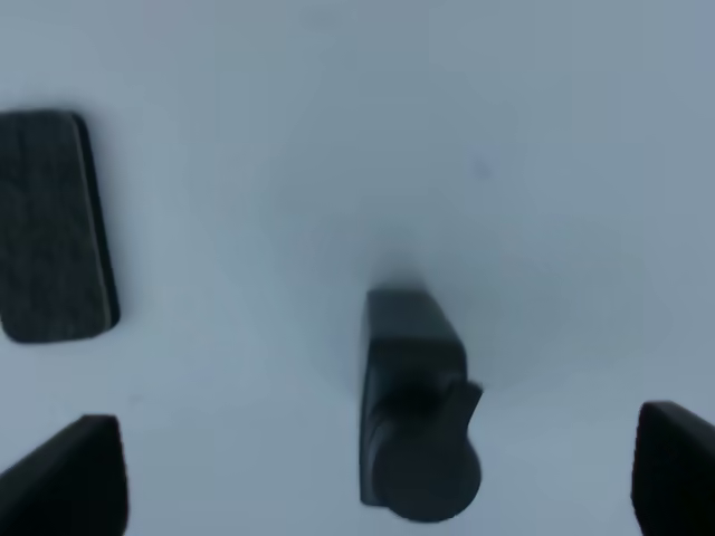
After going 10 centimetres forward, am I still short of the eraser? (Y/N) Y
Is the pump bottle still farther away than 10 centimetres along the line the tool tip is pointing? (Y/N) N
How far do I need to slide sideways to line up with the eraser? Left: 14.0 centimetres
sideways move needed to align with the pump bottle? Right: 1.4 centimetres
